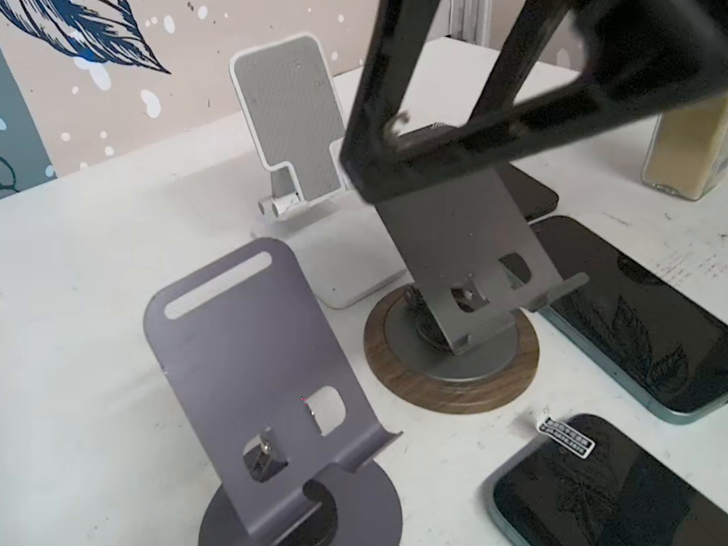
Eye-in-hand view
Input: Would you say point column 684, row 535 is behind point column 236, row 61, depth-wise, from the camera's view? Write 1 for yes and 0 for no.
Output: 0
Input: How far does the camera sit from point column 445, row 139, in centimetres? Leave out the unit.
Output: 11.4
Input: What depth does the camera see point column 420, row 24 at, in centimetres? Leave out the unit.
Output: 11.1
